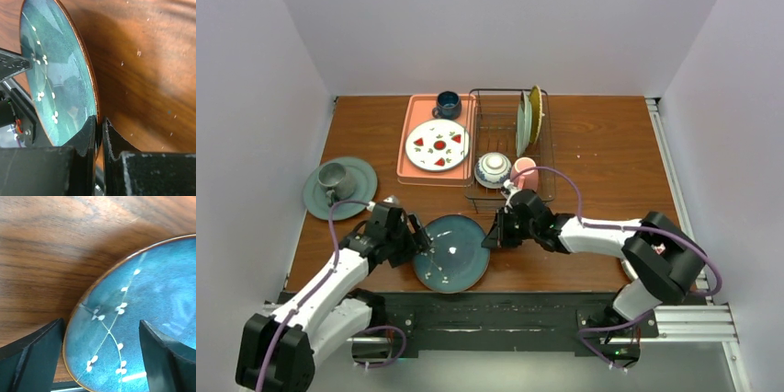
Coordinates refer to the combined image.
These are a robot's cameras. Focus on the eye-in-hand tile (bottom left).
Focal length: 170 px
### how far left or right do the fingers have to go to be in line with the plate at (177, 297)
Right: 0.081 m

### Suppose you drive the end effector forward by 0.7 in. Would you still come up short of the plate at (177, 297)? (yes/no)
Yes

